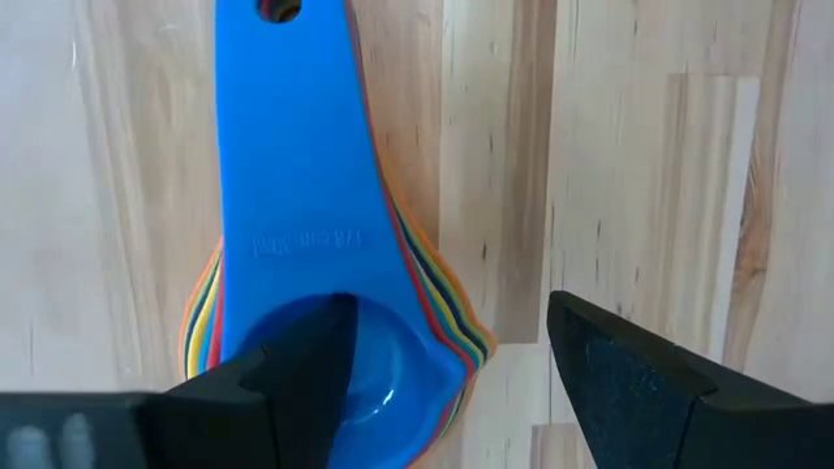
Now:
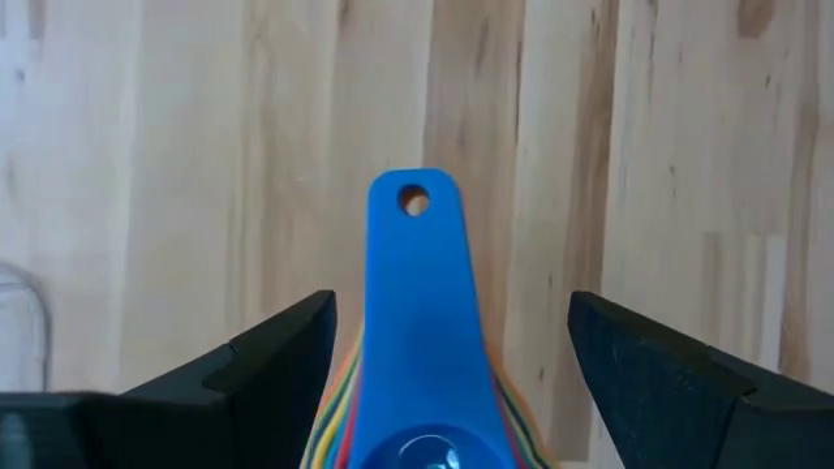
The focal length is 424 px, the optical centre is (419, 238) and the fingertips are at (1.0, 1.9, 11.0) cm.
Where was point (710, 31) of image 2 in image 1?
out of view
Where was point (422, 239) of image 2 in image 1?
[296, 50]
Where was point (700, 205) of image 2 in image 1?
[664, 40]
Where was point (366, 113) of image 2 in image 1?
out of view
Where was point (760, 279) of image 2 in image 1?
[728, 128]
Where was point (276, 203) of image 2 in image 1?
[141, 60]
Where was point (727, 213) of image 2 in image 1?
[695, 47]
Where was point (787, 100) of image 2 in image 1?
out of view
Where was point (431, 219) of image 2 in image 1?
[307, 24]
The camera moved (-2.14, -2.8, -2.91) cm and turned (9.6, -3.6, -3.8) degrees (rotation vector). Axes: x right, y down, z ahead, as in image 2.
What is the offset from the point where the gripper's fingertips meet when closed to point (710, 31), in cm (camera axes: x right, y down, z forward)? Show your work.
Match in image 1: out of view, so can't triangulate
Depth ~ 20.0 cm
Right of the camera ~ 14.0 cm
Down from the camera ~ -9.9 cm
From the fingertips = (right, down, depth) - fingertips = (14.0, -9.9, 20.0) - (1.0, 1.9, 11.0) = (13.0, -11.8, 9.0) cm
Between the fingers? no
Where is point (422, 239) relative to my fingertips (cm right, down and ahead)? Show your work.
Match in image 1: (296, 50)
Lens distortion: small
Corrected for the turn = (296, 50) rotated by (-9.6, 3.6, 3.8) degrees = (340, 126)
Shift in y = 126 - 239 = -113 px
Pixels from centre = 126 - 238 = -112 px
Depth = (focal length * move down - pixels from centre * move ahead) / shift = (424 * (-2.8) - (-112) * (-2.91)) / (-113) = (-1187.2 - 325.92) / (-113) = -1513.12 / (-113) = 13.4 cm
Right of the camera = (x - centre x) * depth / focal length = (422 - 419) * 13.4 / 424 = 0.1 cm
Down from the camera = (y - centre y) * depth / focal length = (239 - 238) * 13.4 / 424 = 0.0 cm
From the fingertips = (right, down, depth) - fingertips = (0.1, 0.0, 13.4) - (1.0, 1.9, 11.0) = (-0.9, -1.9, 2.4) cm
Between the fingers? no
